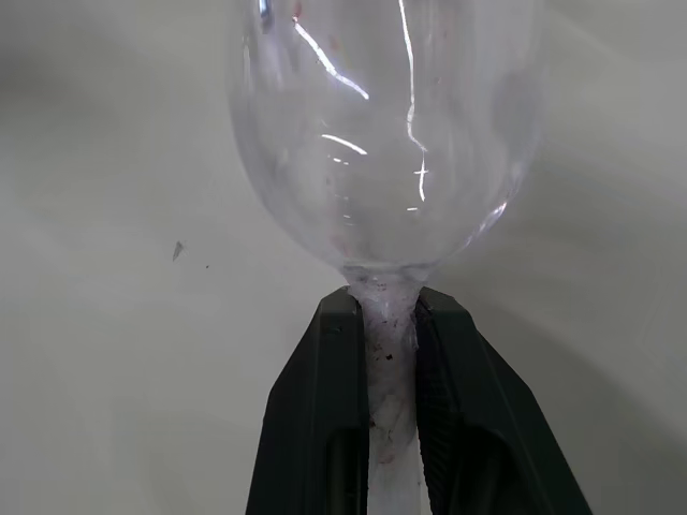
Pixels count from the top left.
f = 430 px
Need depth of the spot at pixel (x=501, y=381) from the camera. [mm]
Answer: Somewhere near 66 mm.
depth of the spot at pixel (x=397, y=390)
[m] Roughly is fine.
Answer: Roughly 0.08 m.
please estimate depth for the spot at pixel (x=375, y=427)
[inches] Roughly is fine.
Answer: 3 in from the camera.
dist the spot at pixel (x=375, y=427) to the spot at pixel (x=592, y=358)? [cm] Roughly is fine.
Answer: I get 7 cm.
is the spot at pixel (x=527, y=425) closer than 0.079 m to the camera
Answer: Yes.
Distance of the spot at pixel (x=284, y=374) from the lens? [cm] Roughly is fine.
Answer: The camera is 7 cm from the spot at pixel (x=284, y=374).
